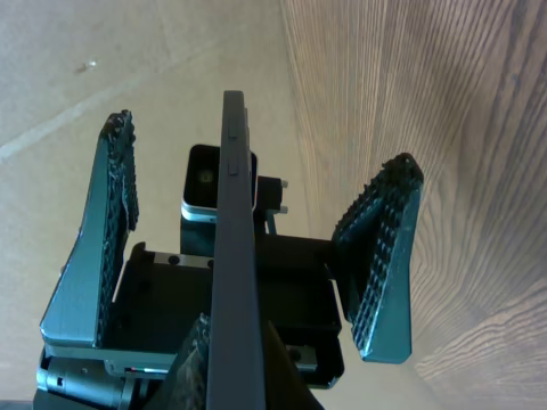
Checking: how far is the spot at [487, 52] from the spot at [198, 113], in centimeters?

My estimate is 32.7 centimeters.

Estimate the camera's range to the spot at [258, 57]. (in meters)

That's 0.466 meters.

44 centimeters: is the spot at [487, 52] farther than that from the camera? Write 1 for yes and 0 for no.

0

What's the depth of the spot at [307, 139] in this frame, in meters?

It's roughly 0.602 meters from the lens.

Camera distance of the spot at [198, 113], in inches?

It's roughly 18.7 inches from the lens.

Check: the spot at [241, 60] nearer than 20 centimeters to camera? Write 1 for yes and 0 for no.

0

